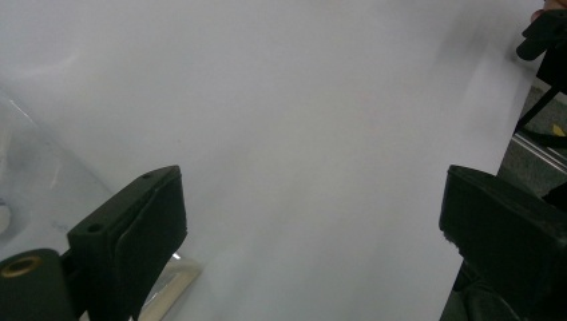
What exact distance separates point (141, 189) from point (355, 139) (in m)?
0.220

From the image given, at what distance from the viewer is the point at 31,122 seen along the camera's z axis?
21.7 centimetres

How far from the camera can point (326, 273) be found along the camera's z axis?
0.710 feet

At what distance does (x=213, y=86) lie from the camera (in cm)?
26.1

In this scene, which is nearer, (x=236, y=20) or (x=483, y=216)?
(x=483, y=216)

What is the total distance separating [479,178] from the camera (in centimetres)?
8.1

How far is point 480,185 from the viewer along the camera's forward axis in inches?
3.03

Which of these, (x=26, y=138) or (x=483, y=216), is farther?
(x=26, y=138)

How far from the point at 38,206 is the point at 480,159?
0.374 m

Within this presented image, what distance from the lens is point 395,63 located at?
0.314 m

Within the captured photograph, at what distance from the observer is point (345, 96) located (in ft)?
0.931

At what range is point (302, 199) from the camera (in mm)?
235

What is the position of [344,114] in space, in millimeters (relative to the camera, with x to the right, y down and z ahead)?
(57, -44, 276)

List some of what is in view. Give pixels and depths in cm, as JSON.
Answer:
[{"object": "bag", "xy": [40, 181], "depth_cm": 20.2}]

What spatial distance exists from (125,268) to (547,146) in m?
1.624

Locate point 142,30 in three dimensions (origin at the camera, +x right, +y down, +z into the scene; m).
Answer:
(-0.133, -0.123, 0.270)

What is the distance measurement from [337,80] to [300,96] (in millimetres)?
46

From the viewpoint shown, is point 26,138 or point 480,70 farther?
point 480,70
